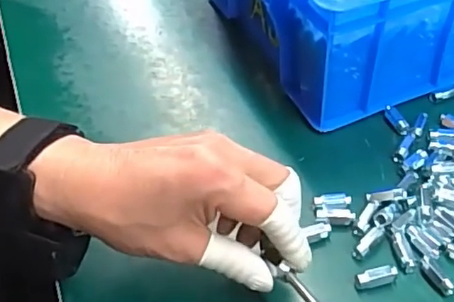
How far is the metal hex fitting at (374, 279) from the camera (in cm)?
37.3
